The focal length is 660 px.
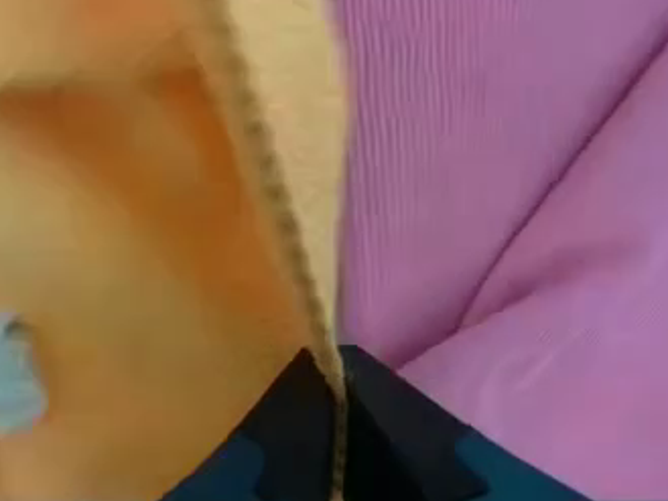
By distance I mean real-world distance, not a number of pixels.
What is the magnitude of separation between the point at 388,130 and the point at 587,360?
0.311 feet

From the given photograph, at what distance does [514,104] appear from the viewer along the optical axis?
0.164m

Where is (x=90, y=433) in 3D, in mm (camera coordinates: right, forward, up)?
(-56, 146, -42)

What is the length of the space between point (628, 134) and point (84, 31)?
0.135 m

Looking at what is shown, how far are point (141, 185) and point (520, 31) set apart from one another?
94 millimetres

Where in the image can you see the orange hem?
[271,195]

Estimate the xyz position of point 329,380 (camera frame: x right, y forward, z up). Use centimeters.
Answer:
(-0.1, 9.1, -1.8)

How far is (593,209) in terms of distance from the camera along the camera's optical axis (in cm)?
17.9

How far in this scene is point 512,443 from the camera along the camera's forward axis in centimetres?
19.9

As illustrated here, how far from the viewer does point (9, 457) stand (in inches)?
5.63

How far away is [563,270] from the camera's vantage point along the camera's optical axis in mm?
180

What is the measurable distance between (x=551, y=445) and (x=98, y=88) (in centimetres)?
16.6

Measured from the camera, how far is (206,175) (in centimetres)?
13.0

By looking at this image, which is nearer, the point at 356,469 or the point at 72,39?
the point at 356,469

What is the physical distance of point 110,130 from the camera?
0.124 m

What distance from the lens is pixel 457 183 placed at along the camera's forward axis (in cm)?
16.5

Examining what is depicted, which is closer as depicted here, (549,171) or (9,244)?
(9,244)

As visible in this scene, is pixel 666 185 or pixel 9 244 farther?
pixel 666 185
